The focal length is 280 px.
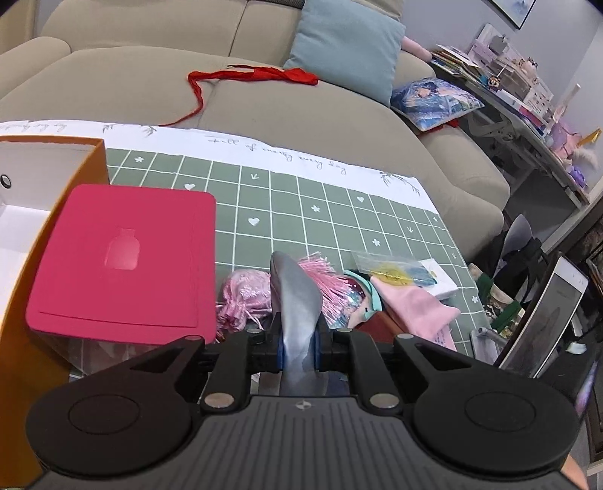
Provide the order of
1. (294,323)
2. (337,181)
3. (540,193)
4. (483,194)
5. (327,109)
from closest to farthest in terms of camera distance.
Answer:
1. (294,323)
2. (337,181)
3. (327,109)
4. (483,194)
5. (540,193)

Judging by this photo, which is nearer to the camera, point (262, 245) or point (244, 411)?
point (244, 411)

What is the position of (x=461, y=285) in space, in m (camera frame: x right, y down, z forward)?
(0.270, 0.058, 0.424)

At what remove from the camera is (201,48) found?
0.801 m

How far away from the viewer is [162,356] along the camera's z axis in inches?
3.00

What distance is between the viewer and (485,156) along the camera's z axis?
85.8cm

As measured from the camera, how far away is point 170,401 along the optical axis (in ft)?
0.176

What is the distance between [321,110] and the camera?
661mm

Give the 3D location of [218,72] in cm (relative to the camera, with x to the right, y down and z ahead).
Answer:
(-21.7, -46.0, 59.6)

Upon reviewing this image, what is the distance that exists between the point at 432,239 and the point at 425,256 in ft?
0.193

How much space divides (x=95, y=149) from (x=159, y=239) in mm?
126

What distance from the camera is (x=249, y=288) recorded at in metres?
0.252

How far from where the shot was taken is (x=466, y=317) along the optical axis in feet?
1.256

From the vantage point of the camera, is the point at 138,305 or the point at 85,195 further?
the point at 85,195

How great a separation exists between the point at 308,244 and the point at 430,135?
0.810 metres

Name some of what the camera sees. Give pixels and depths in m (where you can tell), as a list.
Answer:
- grey cloth [296, 300]: 0.126 m
- bench [301, 210]: 0.399 m
- red ribbon [256, 74]: 0.632 m
- blue cushion [343, 45]: 0.798 m
- orange box [22, 300]
- beige sofa [263, 101]: 0.592 m

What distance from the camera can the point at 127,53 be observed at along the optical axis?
610mm

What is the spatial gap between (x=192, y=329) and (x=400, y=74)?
1252mm
